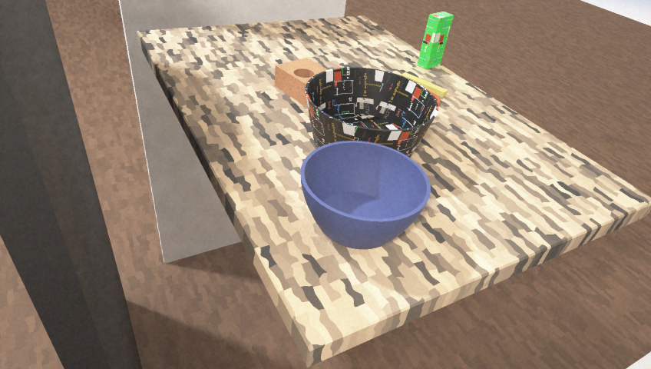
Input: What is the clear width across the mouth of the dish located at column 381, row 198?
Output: ~5.2 in
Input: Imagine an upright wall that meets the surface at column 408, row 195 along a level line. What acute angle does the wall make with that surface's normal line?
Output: ~68°
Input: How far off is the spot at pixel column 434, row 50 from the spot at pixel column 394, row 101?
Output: ~9.8 in
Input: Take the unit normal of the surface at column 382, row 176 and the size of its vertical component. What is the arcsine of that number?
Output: ~22°
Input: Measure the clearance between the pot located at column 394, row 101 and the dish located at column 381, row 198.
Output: ~0.5 in
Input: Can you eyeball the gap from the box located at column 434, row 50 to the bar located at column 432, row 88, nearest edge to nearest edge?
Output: ~2.6 in
